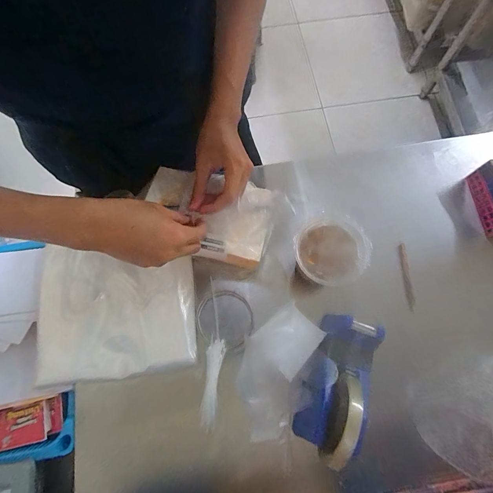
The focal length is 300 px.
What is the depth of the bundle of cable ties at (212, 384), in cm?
39.6
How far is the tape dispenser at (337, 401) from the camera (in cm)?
35.9
